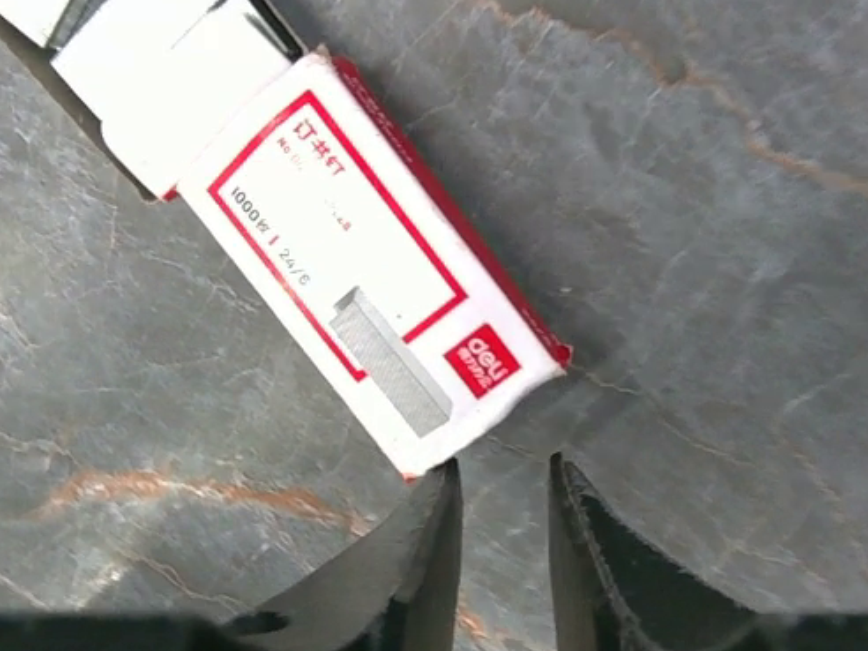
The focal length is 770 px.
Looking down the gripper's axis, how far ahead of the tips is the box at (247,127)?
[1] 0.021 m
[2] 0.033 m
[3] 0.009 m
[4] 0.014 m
[2] 0.033 m
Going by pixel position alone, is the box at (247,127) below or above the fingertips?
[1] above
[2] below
[1] above
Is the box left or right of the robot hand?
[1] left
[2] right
[1] left
